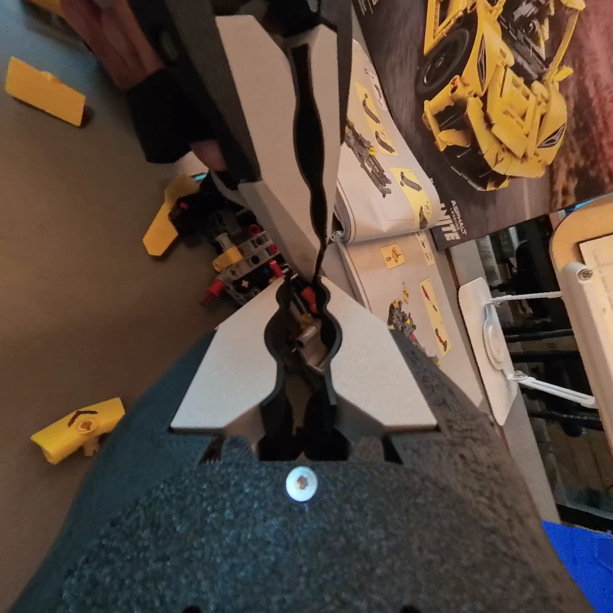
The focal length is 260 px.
Input: For my depth test, please say which of the red pin located at (x=308, y=294) and the spot at (x=464, y=389) is the farther object.
Output: The more distant is the spot at (x=464, y=389).
Input: If I drew a straight line from the red pin located at (x=308, y=294) to the spot at (x=160, y=314), how long would it be? (in m)
Output: It's about 0.078 m.
Input: Give me the depth of the spot at (x=160, y=314). (in m)
Output: Roughly 0.132 m.
Input: Along the viewing direction, how far away is the spot at (x=527, y=318)? (in m)
Output: It's 2.091 m away.
